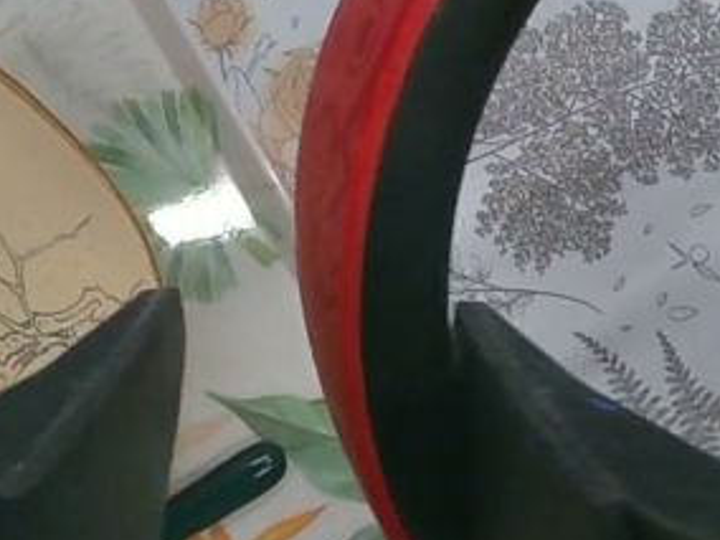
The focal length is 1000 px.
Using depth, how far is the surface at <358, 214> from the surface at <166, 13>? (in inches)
9.3 inches or so.

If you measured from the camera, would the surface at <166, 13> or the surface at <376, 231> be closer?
Going with the surface at <376, 231>.

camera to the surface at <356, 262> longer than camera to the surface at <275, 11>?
no

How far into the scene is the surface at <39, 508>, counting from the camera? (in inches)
Somewhere near 3.2 inches.

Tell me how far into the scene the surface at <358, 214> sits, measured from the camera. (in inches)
It's about 4.4 inches away.

